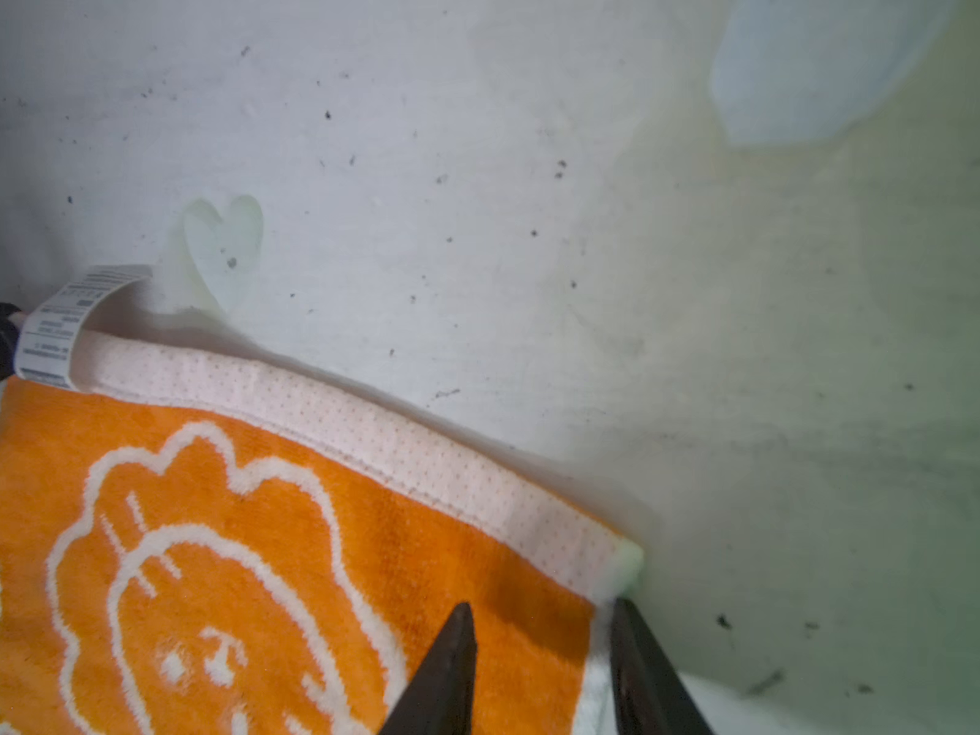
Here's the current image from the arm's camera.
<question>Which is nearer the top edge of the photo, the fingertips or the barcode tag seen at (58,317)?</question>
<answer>the barcode tag seen at (58,317)</answer>
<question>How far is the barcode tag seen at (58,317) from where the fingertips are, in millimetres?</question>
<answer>179 mm</answer>
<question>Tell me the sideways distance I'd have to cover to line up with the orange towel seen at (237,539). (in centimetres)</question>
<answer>9 cm to the left</answer>
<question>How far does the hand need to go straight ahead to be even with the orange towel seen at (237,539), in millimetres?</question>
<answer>34 mm</answer>
